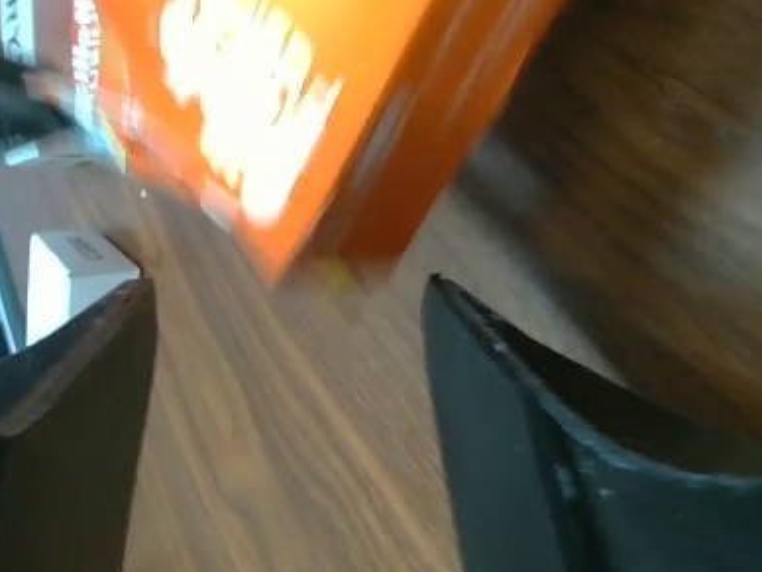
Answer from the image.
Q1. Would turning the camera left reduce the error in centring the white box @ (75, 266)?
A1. Yes.

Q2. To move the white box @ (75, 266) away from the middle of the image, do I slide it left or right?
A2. Left.

